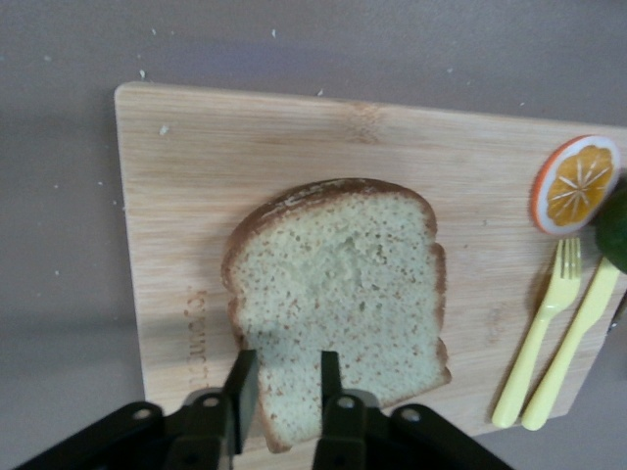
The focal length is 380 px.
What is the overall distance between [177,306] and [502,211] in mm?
176

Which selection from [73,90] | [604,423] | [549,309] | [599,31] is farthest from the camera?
[604,423]

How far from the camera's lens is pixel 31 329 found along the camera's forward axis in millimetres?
175

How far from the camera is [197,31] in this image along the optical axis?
147mm

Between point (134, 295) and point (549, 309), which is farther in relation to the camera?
point (549, 309)

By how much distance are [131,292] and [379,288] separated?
0.12m

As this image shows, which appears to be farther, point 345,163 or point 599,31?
point 599,31

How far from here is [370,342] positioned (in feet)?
0.60

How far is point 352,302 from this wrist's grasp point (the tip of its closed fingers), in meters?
0.04

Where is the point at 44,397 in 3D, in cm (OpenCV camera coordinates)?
(-13.8, 8.1, 19.1)

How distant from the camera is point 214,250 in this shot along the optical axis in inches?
6.65

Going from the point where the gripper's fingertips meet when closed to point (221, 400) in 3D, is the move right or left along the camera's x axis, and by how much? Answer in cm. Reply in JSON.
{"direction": "left", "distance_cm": 1.8}

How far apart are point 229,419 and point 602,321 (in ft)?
0.96

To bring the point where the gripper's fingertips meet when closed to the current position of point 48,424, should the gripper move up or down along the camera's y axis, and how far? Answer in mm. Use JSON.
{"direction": "down", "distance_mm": 39}

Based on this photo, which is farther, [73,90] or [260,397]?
[260,397]

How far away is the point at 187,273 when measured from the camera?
6.70 inches

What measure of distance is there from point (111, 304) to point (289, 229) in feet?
0.32

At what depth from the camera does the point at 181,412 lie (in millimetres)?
119

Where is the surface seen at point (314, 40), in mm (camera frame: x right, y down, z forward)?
(0, -83, 160)

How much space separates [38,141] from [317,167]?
11.1cm

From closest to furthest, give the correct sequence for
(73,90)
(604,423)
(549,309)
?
(73,90), (549,309), (604,423)

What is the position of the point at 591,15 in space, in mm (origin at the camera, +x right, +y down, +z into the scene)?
(140, -113, 192)

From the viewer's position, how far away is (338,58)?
165mm

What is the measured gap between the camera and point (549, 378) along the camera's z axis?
28.3cm

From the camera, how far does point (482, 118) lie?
0.596 feet

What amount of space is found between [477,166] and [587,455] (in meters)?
0.40

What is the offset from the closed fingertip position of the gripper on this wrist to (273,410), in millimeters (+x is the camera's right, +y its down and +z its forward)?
(-9, 23, 16)
